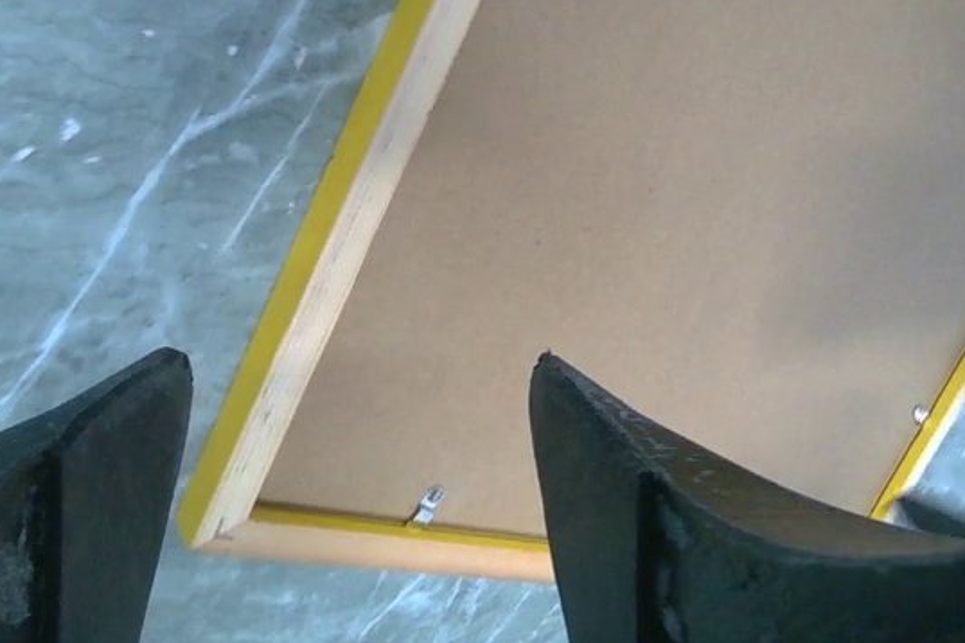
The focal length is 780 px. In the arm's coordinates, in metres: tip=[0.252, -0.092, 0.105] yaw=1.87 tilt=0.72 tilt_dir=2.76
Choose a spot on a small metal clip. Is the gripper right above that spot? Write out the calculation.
Small metal clip: at (435, 491)
Going straight down, the gripper lands at: (209, 232)
Gap right in the picture ≈ 0.078 m
Gap up in the picture ≈ -0.113 m
Picture right, in the arm's axes = (cos(yaw), sin(yaw)) = (cos(1.87), sin(1.87)) = (-0.295, 0.956)
Picture up, in the arm's axes = (-sin(yaw), cos(yaw)) = (-0.956, -0.295)
Move = gap right * picture right + gap up * picture up = 0.078 * (-0.295, 0.956) + (-0.113) * (-0.956, -0.295) = (0.085, 0.108) m
Goal = tip + move = (0.252, -0.092) + (0.085, 0.108) = (0.337, 0.016) m
Length of the move = sqrt(0.085^2 + 0.108^2) = 0.137 m
Lined up (within 0.02 m)? 0.137 >= 0.02, so no
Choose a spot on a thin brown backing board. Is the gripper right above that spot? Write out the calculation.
Thin brown backing board: at (746, 149)
Going straight down, the gripper lands at: (209, 232)
Gap right in the picture ≈ 0.214 m
Gap up in the picture ≈ 0.011 m
Picture right, in the arm's axes = (cos(yaw), sin(yaw)) = (cos(1.87), sin(1.87)) = (-0.295, 0.956)
Picture up, in the arm's axes = (-sin(yaw), cos(yaw)) = (-0.956, -0.295)
Move = gap right * picture right + gap up * picture up = 0.214 * (-0.295, 0.956) + 0.011 * (-0.956, -0.295) = (-0.074, 0.201) m
Goal = tip + move = (0.252, -0.092) + (-0.074, 0.201) = (0.178, 0.109) m
Length of the move = sqrt((-0.074)^2 + 0.201^2) = 0.214 m
Lined up (within 0.02 m)? 0.214 >= 0.02, so no
